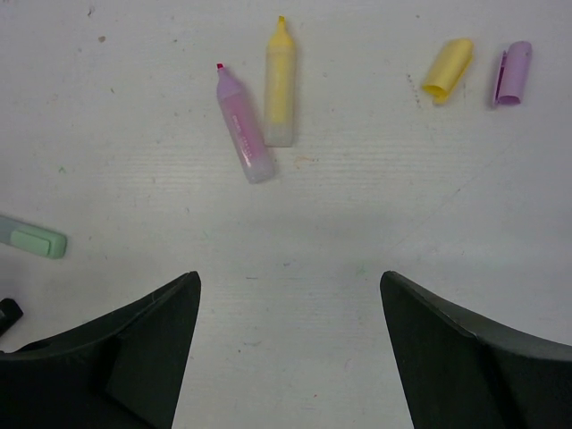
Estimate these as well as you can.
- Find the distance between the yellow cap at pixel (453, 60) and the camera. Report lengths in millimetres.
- The yellow cap at pixel (453, 60) sits about 251 millimetres away.
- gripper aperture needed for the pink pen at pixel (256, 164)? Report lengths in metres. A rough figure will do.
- roughly 0.02 metres
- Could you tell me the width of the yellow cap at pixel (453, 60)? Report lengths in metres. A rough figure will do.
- It's about 0.02 metres across.
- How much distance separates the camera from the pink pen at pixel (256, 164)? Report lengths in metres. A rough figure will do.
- Looks like 0.29 metres.
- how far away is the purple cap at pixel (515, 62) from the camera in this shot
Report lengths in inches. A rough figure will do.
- About 10 inches.
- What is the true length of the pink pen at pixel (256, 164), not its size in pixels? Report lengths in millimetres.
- Maybe 103 millimetres.
